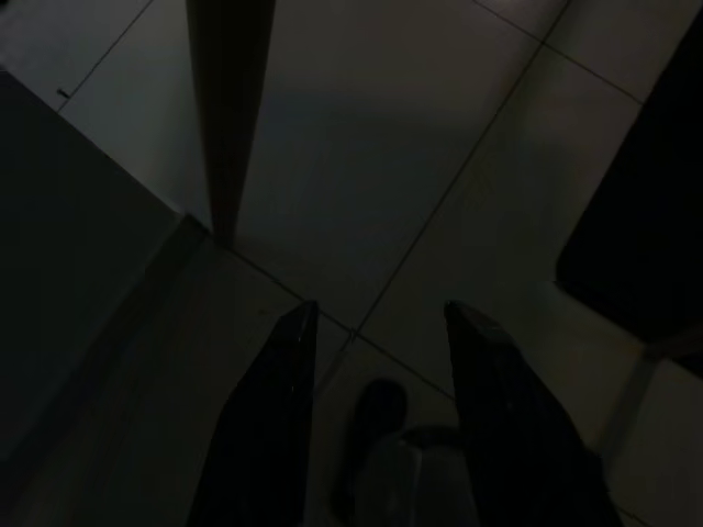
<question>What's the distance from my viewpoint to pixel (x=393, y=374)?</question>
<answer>0.633 m</answer>
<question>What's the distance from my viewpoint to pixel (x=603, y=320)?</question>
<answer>0.659 m</answer>
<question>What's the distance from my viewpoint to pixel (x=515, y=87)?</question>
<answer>0.720 m</answer>
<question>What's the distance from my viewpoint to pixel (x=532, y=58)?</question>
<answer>0.729 m</answer>
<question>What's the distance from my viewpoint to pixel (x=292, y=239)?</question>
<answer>0.659 m</answer>
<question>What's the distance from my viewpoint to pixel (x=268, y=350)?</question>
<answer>0.085 m</answer>
